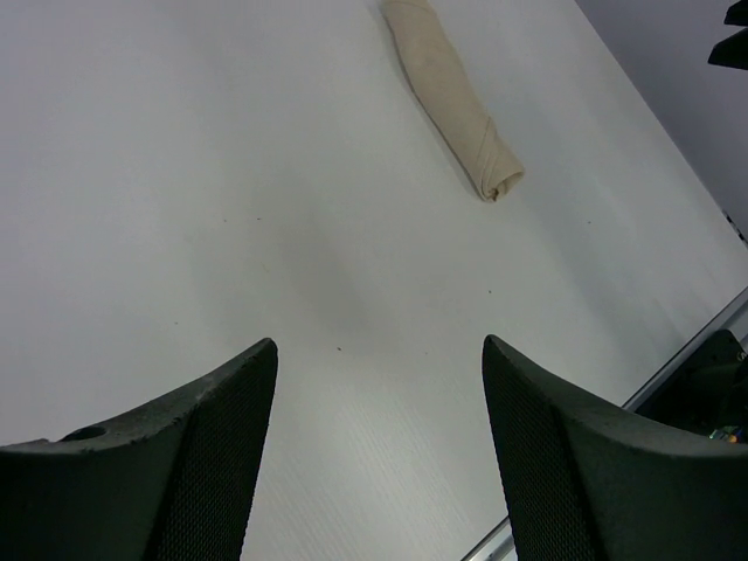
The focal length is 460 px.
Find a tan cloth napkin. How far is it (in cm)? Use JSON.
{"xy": [435, 70], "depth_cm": 48.2}
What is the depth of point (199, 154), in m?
0.41
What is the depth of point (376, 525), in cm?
37.2
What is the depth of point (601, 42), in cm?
63.7
